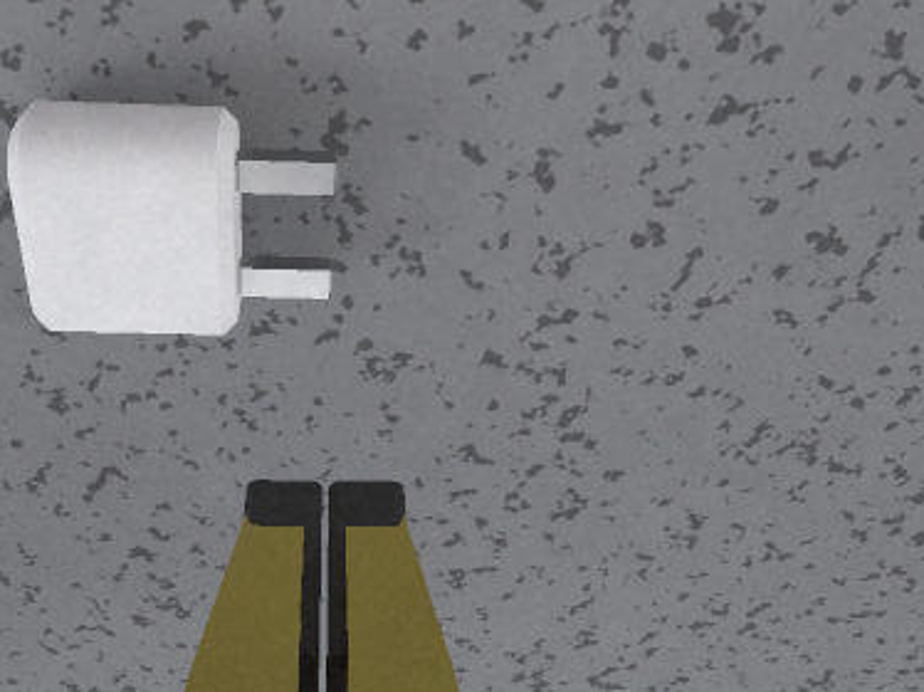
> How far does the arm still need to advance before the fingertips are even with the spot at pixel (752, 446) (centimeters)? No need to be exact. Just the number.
7
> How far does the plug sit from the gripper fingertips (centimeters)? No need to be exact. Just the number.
6
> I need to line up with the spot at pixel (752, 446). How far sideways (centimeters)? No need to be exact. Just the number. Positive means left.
-9
